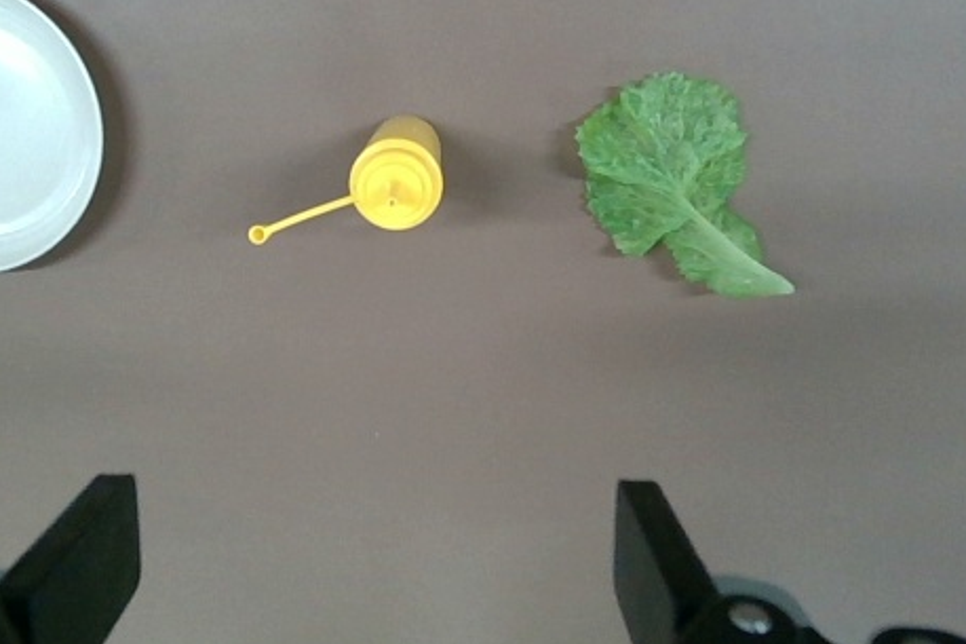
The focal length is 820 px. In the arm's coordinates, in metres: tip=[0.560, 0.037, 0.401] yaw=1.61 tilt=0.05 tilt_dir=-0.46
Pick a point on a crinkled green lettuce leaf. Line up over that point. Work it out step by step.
Crinkled green lettuce leaf: at (671, 174)
Spot straight below the gripper: (430, 196)
Error right in the picture: about 0.160 m
Error up in the picture: about 0.017 m
Picture right, in the arm's axes = (cos(yaw), sin(yaw)) = (cos(1.61), sin(1.61)) = (-0.039, 0.999)
Picture up, in the arm's axes = (-sin(yaw), cos(yaw)) = (-0.999, -0.039)
Move = error right * picture right + error up * picture up = 0.160 * (-0.039, 0.999) + 0.017 * (-0.999, -0.039) = (-0.023, 0.159) m
New position = tip + move = (0.560, 0.037) + (-0.023, 0.159) = (0.537, 0.196) m
Distance to move = sqrt((-0.023)^2 + 0.159^2) = 0.161 m
Lined up before moving (within 0.02 m)? 0.161 >= 0.02, so no
